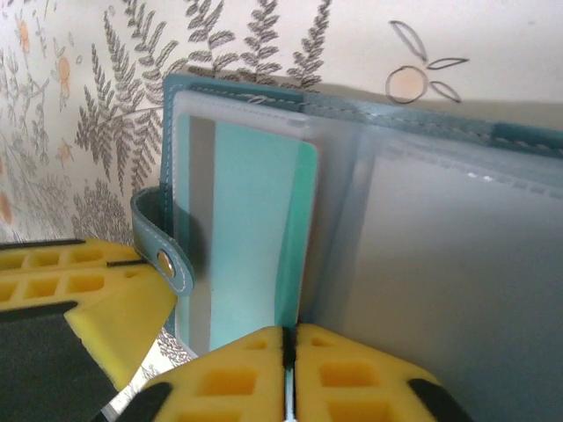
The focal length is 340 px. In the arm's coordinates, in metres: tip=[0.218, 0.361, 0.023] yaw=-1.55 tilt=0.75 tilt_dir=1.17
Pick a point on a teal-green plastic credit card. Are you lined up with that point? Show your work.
Teal-green plastic credit card: at (251, 229)
Where the gripper would land if it went straight down: (296, 336)
Gap right in the picture ~ -0.009 m
Gap up in the picture ~ 0.030 m
Picture right, in the arm's axes = (cos(yaw), sin(yaw)) = (cos(-1.55), sin(-1.55)) = (0.021, -1.000)
Picture up, in the arm's axes = (-sin(yaw), cos(yaw)) = (1.000, 0.021)
Move = gap right * picture right + gap up * picture up = -0.009 * (0.021, -1.000) + 0.030 * (1.000, 0.021) = (0.030, 0.010) m
Goal = tip + move = (0.218, 0.361) + (0.030, 0.010) = (0.248, 0.371) m
Distance to move = sqrt(0.030**2 + 0.010**2) = 0.032 m
Lined up (within 0.02 m)? 0.032 >= 0.02, so no
